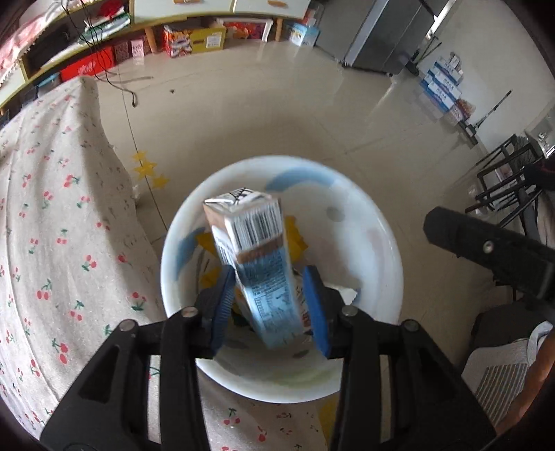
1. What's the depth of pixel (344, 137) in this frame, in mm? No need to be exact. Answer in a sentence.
The z-distance from the camera to pixel (344, 137) is 702 millimeters.
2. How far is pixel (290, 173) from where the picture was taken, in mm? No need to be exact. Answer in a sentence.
The camera is separated from pixel (290, 173) by 181 millimeters.
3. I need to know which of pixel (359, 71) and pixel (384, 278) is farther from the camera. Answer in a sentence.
Given pixel (359, 71) and pixel (384, 278), the farther one from the lens is pixel (359, 71).
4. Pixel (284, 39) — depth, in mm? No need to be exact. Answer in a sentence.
Pixel (284, 39) has a depth from the camera of 1038 millimeters.
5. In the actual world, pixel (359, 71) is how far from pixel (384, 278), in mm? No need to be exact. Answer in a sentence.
The 3D distance between pixel (359, 71) and pixel (384, 278) comes to 1502 millimeters.
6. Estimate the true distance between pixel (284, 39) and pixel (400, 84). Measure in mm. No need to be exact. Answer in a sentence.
A straight line from pixel (284, 39) to pixel (400, 84) would be 1109 millimeters long.
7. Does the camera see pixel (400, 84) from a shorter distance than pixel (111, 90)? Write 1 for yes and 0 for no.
0
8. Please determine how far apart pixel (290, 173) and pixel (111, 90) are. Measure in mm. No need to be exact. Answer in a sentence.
Going straight from pixel (290, 173) to pixel (111, 90) covers 859 millimeters.
